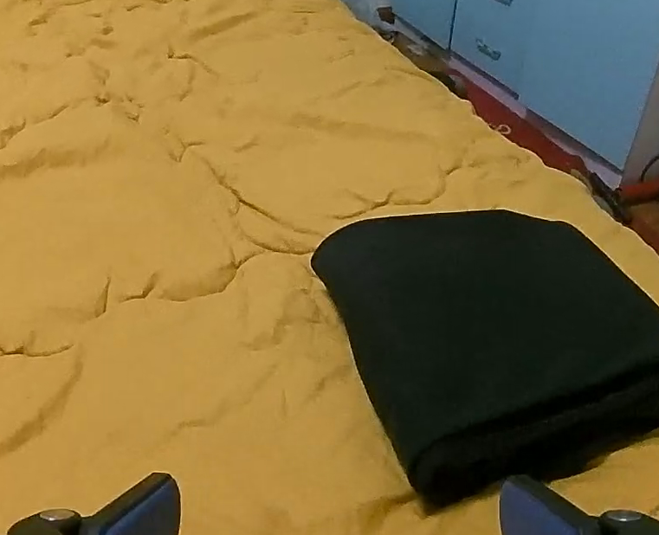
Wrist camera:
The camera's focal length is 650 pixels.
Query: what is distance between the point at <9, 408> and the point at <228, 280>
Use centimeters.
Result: 17.0 cm
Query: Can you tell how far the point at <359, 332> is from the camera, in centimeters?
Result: 36.2 cm
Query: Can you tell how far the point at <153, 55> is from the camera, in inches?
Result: 29.8 in
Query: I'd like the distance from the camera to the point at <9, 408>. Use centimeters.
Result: 34.6 cm
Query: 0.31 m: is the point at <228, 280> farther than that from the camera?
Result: yes
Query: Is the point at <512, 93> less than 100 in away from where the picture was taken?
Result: yes
